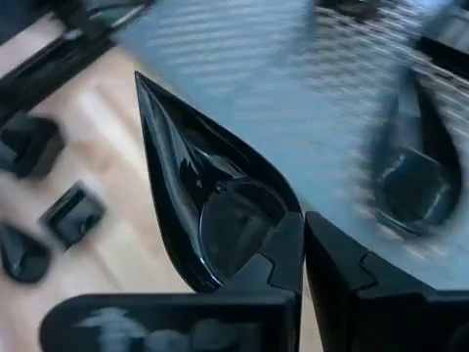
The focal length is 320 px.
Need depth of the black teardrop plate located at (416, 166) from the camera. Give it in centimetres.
16.4

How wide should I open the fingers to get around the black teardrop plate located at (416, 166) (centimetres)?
4.3

